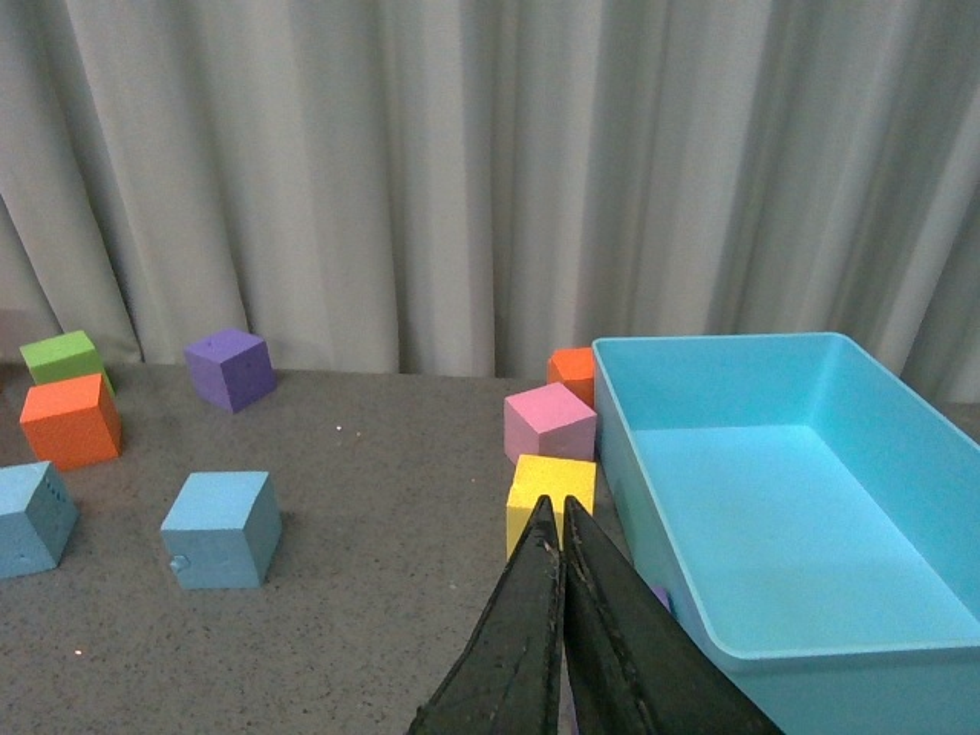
the purple cube at [230, 363] - width (inches) ... 3.3
width of the blue block at [222, 524] in scene (inches) ... 3.5
distance camera to the yellow cube at [556, 478] (inches) ... 17.7
